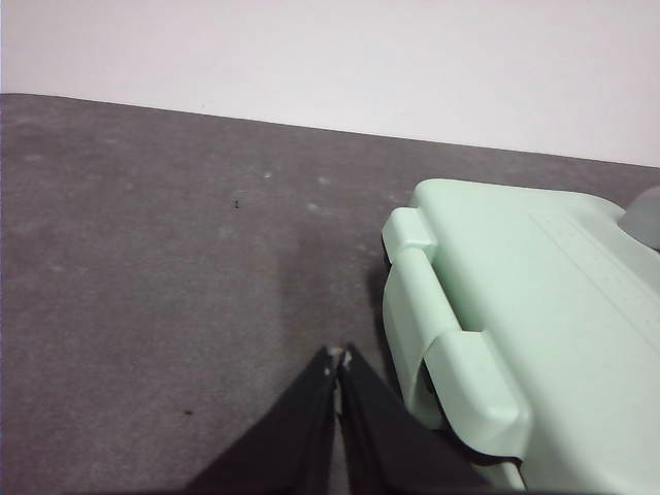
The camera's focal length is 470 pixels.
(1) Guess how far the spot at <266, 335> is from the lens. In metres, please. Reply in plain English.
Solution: In camera coordinates, the spot at <266, 335> has a depth of 0.308m.
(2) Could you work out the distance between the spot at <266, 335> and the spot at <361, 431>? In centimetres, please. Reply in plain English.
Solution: Going straight from the spot at <266, 335> to the spot at <361, 431> covers 23.3cm.
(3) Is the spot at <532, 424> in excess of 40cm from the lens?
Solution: no
